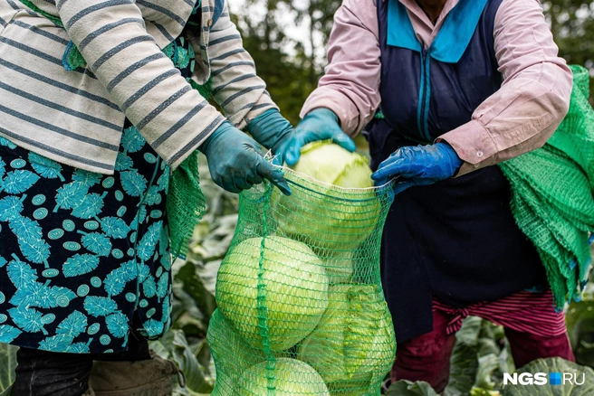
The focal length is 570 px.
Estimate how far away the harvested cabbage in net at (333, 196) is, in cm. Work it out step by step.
Edge pixels: (328, 141), (328, 251)
True size ≈ 29.2 cm
Apparent size = 251 - 141 = 110 px
Depth = focal length × true size / apparent size = 570 × 29.2 / 110 = 151.3 cm
